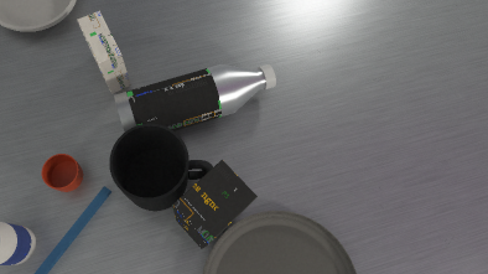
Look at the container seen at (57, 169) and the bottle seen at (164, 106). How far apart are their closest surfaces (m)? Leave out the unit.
0.064
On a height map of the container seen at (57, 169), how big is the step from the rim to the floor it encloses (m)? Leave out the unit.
0.027
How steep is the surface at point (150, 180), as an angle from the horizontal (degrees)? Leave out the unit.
0
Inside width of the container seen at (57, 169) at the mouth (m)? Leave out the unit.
0.039
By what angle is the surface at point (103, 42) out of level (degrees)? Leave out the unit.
0
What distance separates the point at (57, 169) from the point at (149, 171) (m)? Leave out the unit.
0.113
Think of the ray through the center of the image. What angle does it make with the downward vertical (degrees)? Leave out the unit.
19
